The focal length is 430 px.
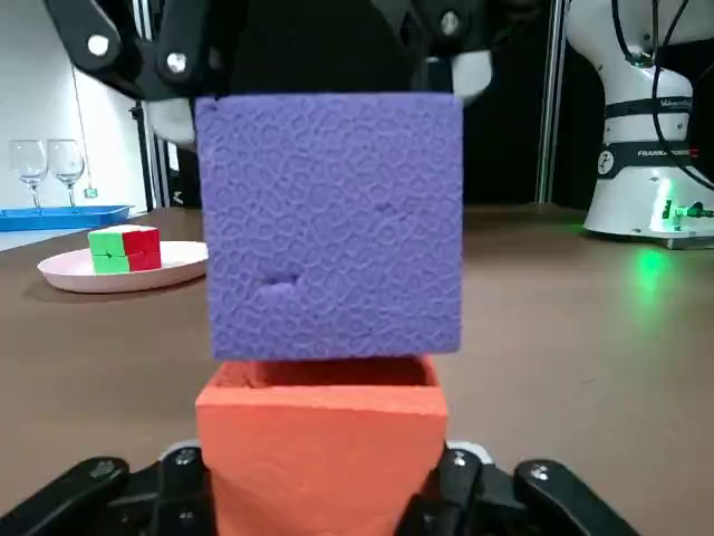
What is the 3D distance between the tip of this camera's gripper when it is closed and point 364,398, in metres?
0.056

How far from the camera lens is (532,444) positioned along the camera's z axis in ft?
0.605

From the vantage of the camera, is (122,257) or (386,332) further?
(122,257)

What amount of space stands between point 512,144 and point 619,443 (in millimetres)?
1279

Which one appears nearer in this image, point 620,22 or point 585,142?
point 620,22

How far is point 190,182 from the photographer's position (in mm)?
1303

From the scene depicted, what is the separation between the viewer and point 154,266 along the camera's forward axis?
0.475m

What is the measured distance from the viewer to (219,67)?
0.159m

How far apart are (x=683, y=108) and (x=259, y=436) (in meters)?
0.766

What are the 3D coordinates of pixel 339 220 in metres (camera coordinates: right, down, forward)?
(-0.004, -0.011, 0.091)

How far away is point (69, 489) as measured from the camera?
0.305 ft

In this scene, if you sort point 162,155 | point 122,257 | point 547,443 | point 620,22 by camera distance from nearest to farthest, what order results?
point 547,443 < point 122,257 < point 620,22 < point 162,155

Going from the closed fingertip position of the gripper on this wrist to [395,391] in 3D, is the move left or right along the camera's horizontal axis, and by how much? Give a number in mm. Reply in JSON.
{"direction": "right", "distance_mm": 17}

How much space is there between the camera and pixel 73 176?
110.3cm

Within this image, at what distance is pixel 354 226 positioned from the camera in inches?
3.60

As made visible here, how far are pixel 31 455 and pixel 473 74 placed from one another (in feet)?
0.775

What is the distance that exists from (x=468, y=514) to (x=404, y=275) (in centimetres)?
4.8

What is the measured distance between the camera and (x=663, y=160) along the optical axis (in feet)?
2.054

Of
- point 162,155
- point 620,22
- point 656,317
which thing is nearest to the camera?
point 656,317

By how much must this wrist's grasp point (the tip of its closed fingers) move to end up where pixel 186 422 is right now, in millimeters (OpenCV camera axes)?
(-73, 20, 48)

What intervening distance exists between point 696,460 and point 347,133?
0.634ft

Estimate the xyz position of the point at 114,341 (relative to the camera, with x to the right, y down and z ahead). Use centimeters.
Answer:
(-17.1, 4.7, 30.1)

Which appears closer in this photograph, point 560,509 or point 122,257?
point 560,509

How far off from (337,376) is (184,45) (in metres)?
0.119

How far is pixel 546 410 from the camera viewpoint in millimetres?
211

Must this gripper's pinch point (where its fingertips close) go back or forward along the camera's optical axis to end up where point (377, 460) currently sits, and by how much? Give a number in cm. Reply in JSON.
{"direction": "back", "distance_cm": 5.1}

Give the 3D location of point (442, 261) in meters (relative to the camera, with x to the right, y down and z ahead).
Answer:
(0.018, -0.003, 0.095)
